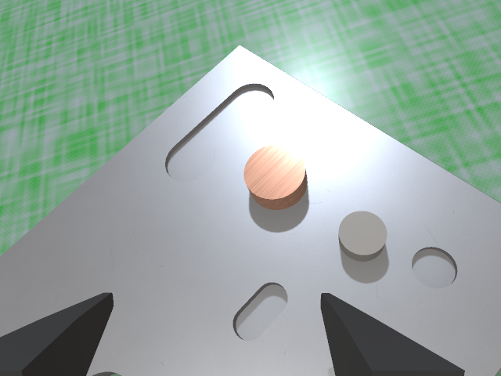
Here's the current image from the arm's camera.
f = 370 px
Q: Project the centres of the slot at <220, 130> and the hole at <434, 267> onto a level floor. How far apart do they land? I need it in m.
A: 0.12 m
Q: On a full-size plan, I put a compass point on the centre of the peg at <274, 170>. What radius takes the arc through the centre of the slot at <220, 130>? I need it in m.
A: 0.05 m
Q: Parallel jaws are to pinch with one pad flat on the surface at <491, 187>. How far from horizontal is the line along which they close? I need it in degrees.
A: 90 deg
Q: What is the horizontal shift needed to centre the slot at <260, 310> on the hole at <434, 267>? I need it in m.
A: 0.07 m
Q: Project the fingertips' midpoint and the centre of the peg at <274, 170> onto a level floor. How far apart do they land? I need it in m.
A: 0.06 m
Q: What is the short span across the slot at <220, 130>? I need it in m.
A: 0.03 m
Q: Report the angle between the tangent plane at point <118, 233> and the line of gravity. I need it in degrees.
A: 90 deg
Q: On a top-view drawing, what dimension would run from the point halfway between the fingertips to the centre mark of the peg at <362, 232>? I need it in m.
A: 0.06 m
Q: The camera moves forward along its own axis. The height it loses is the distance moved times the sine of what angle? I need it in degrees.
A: 61 deg
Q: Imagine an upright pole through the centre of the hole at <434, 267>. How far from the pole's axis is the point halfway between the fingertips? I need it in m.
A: 0.08 m
